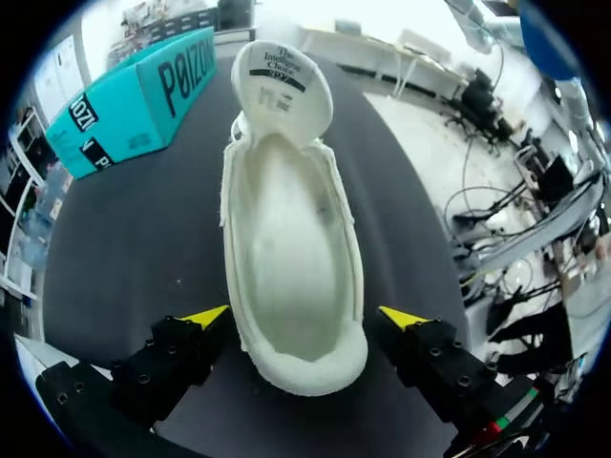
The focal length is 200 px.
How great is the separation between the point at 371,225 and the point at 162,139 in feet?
1.064

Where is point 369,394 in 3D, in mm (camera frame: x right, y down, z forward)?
(63, 156, 143)

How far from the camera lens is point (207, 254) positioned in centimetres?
18.5

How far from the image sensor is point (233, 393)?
131 millimetres

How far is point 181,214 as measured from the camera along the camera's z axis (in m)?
0.200

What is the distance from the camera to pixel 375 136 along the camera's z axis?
0.307m

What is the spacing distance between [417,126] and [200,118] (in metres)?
2.362

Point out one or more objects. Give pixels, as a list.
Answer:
- shoebox [134,95]

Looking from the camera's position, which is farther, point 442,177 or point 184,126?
point 442,177

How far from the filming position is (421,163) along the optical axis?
1.494m

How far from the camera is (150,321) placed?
14.5cm

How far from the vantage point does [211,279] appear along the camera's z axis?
175 millimetres

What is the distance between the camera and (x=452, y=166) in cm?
160.6

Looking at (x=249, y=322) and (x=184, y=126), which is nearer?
(x=249, y=322)

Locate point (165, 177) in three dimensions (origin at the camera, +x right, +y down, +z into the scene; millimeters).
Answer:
(-191, -77, 220)

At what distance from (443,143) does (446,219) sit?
1.675 metres

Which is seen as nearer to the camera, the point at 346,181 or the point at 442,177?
the point at 346,181

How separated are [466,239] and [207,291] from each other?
3.535 feet
